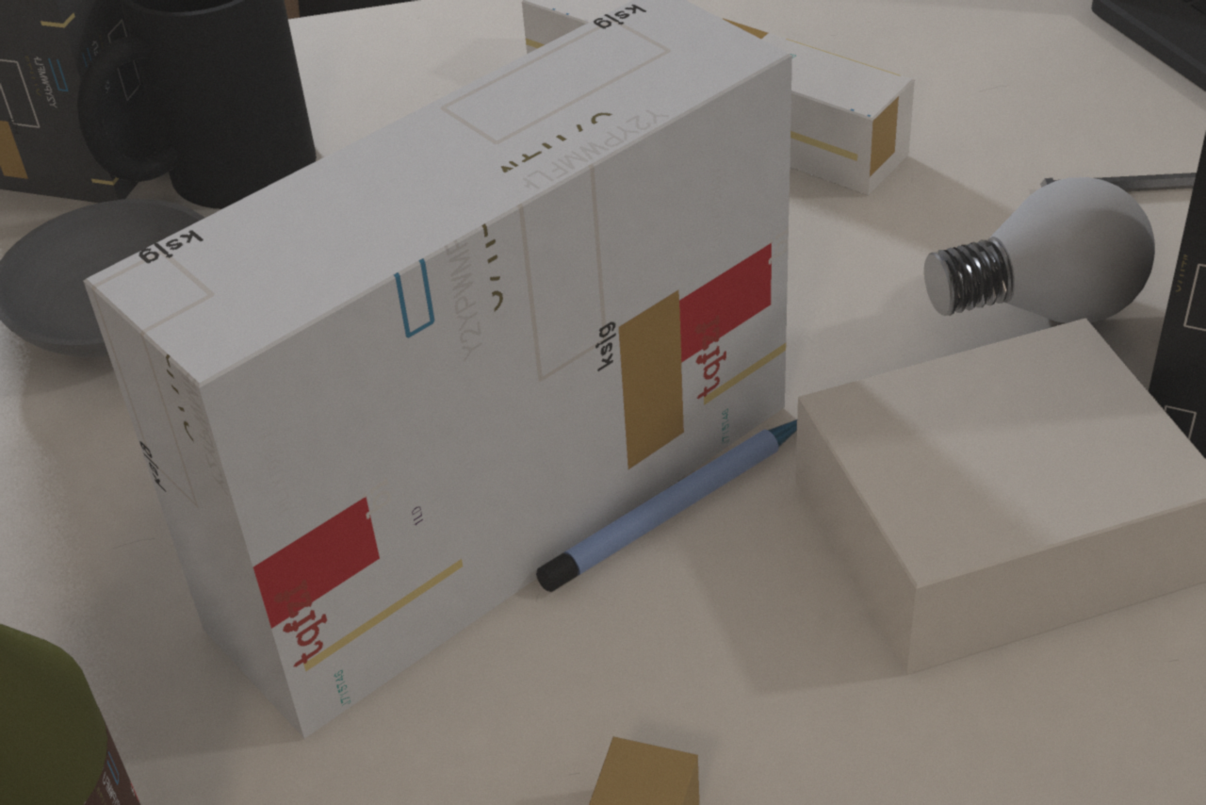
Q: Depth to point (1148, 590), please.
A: 0.569 m
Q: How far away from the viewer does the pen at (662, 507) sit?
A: 0.605 m
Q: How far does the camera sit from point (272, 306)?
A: 0.466 m
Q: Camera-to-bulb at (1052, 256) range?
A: 0.640 m
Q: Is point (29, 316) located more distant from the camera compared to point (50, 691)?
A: yep
